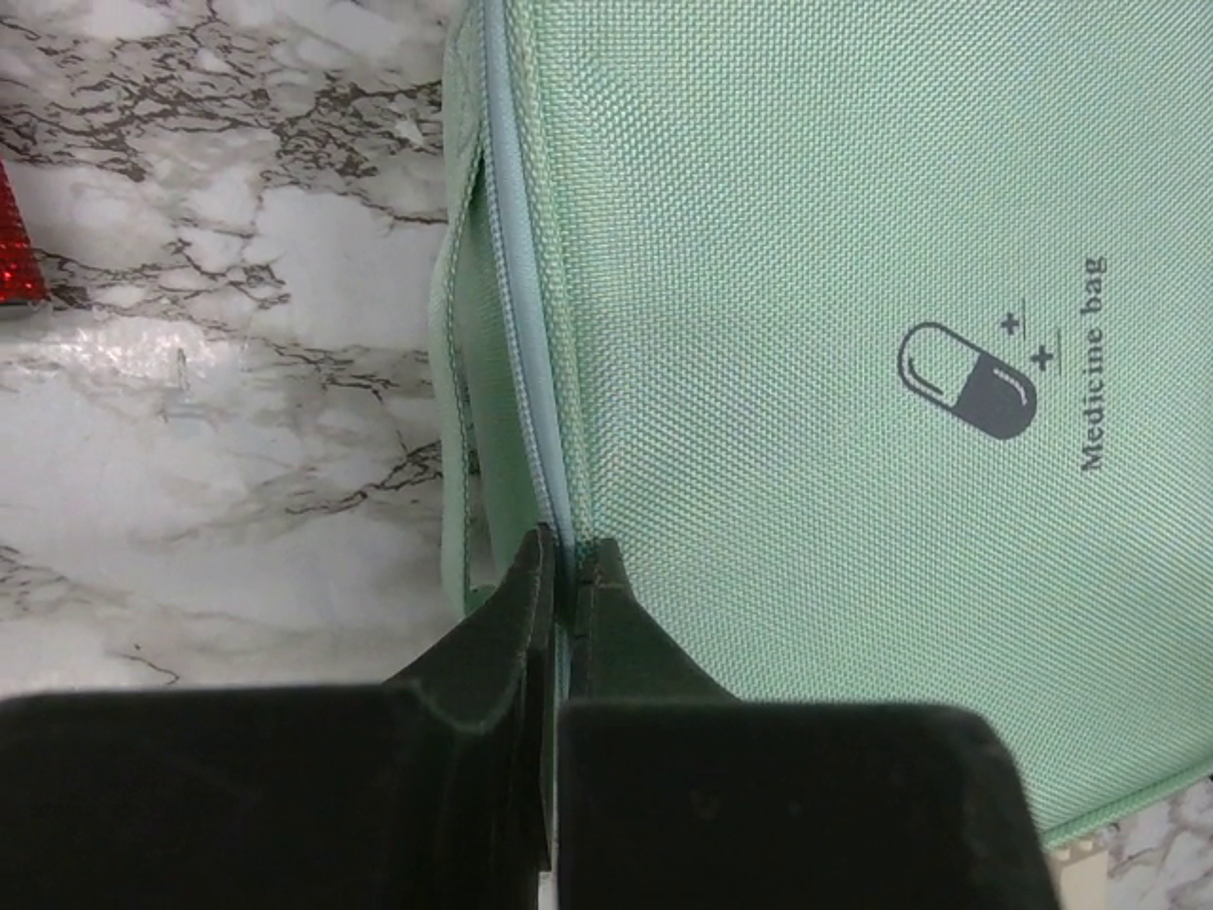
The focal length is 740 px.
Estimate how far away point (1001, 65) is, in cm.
16.9
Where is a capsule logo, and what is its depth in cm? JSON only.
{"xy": [944, 368], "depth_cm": 17.2}
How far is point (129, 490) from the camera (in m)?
0.184
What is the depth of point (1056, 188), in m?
0.177
